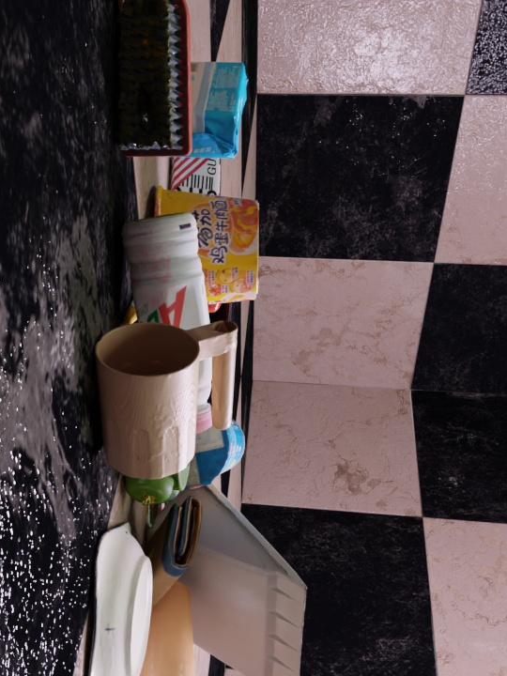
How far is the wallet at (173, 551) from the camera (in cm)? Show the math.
Opposite edges: (192, 497), (155, 604)
Real size ~ 11.9 cm
Size in the image = sqrt((192 - 155)**2 + (604 - 497)**2) = 113 px
Focal length ~ 860 px
Distance from the camera = focal length * real size / size in the image = 860 * 11.9 / 113 = 90.6 cm
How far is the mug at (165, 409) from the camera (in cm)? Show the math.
Opposite edges: (158, 322), (158, 479)
Real size ~ 13.0 cm
Size in the image = 479 - 322 = 157 px
Distance from the camera = focal length * real size / size in the image = 860 * 13.0 / 157 = 71.2 cm
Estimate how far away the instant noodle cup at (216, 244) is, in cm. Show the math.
Opposite edges: (208, 195), (209, 303)
Real size ~ 11.7 cm
Size in the image = sqrt((209 - 208)**2 + (303 - 195)**2) = 108 px
Distance from the camera = focal length * real size / size in the image = 860 * 11.7 / 108 = 93.2 cm
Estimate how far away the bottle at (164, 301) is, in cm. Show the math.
Opposite edges: (166, 215), (196, 432)
Real size ~ 19.8 cm
Size in the image = sqrt((196 - 166)**2 + (432 - 215)**2) = 219 px
Distance from the camera = focal length * real size / size in the image = 860 * 19.8 / 219 = 77.8 cm
